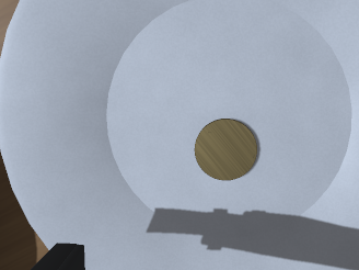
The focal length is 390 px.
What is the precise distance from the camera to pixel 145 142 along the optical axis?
15.9 centimetres

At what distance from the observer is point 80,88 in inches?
6.08

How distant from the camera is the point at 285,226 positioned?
158mm

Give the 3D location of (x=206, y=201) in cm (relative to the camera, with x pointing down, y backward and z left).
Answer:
(2.7, -16.0, -1.1)

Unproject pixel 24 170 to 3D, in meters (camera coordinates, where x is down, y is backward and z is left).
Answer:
(0.013, -0.157, 0.057)

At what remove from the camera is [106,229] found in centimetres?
16.0

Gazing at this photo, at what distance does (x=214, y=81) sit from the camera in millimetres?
152

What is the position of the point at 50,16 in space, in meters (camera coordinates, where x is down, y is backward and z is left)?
(-0.042, -0.147, 0.045)

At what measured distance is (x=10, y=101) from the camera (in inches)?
6.01

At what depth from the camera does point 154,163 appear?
0.160m

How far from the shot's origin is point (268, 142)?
0.153 metres

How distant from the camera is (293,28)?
14.5cm
